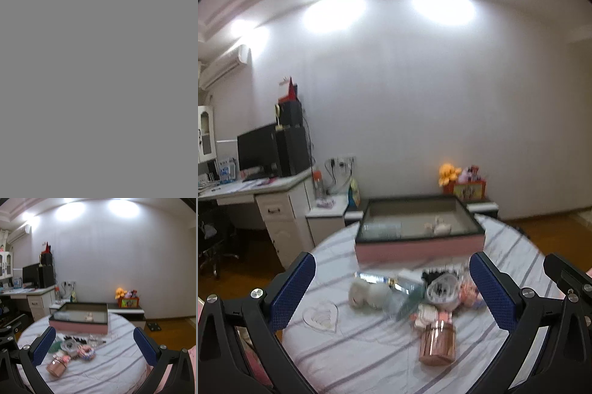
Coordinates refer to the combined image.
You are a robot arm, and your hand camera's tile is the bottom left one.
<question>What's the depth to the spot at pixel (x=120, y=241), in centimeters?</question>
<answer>131.7</answer>
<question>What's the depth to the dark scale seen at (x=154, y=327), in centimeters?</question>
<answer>142.3</answer>
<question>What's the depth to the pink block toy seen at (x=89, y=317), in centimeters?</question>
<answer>43.1</answer>
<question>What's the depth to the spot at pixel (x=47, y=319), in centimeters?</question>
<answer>46.4</answer>
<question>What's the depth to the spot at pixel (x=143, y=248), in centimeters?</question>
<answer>131.1</answer>
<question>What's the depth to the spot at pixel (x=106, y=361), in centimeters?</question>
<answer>23.2</answer>
